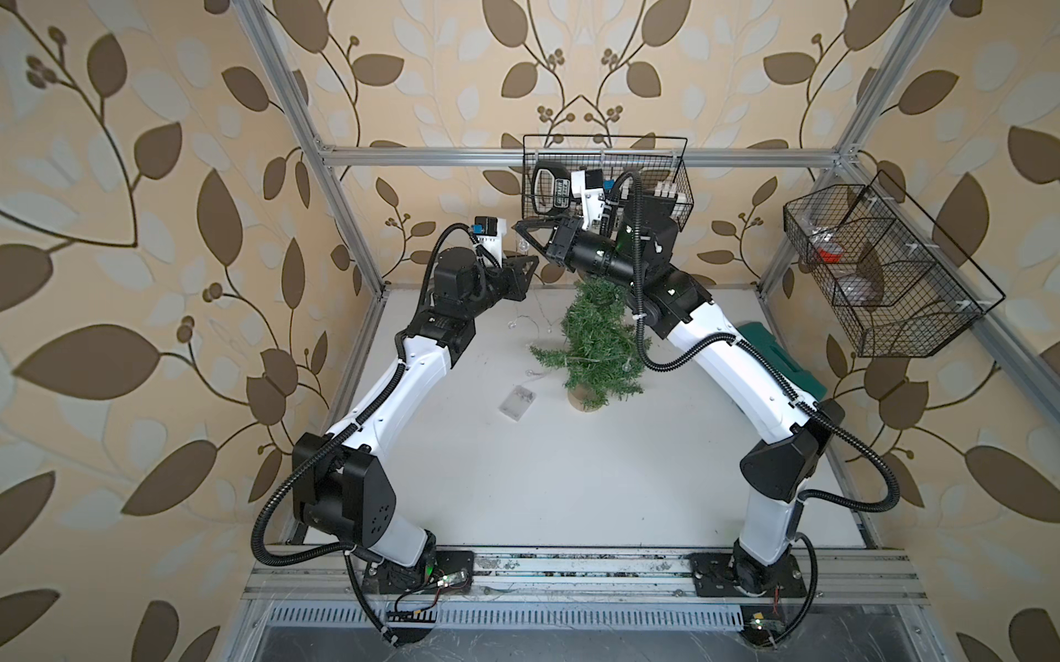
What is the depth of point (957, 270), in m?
0.680
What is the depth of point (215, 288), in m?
0.673
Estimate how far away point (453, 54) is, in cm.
79.5
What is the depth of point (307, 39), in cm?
78.1
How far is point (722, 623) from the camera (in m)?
0.712
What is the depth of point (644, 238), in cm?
49.3
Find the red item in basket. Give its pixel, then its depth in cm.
(830, 257), 83.6 cm
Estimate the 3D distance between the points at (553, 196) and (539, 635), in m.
0.831
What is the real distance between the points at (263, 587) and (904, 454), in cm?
123.7
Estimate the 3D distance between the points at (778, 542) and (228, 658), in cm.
92.3
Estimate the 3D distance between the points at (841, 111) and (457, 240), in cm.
94.6
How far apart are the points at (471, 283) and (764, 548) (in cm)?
60.0
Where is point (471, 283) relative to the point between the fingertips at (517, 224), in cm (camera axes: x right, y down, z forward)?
-6.8, 9.0, -1.0
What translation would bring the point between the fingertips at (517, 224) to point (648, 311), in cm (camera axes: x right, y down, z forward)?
17.6, 13.7, -10.0
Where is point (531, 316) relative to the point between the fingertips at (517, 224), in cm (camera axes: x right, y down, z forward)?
1.3, 13.4, 23.7
